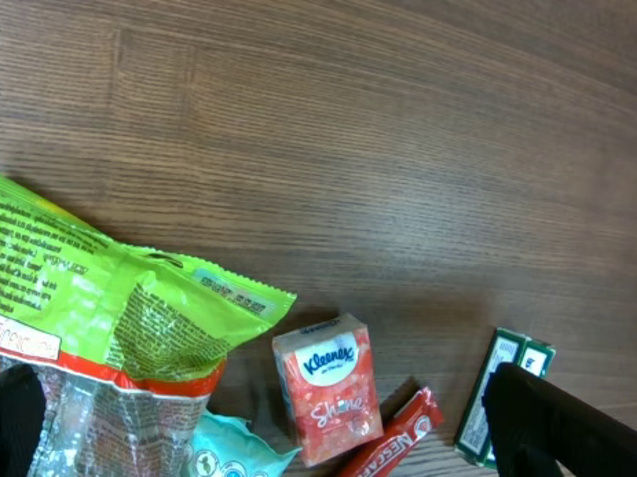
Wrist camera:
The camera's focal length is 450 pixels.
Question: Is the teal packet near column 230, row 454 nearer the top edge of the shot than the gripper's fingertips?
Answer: no

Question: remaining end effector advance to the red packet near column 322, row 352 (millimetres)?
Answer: approx. 118 millimetres

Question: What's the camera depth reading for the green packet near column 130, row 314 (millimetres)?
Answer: approx. 187 millimetres

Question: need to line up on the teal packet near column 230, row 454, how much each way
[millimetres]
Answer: left 18 millimetres and down 134 millimetres

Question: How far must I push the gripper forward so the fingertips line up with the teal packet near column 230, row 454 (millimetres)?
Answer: approx. 86 millimetres

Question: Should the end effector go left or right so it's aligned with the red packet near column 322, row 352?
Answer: right

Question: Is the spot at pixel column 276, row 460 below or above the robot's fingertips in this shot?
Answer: below

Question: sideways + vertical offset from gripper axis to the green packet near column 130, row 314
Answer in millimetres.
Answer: left 57 millimetres and down 42 millimetres

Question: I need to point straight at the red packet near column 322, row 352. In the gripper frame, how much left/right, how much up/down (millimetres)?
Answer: right 31 millimetres and down 94 millimetres

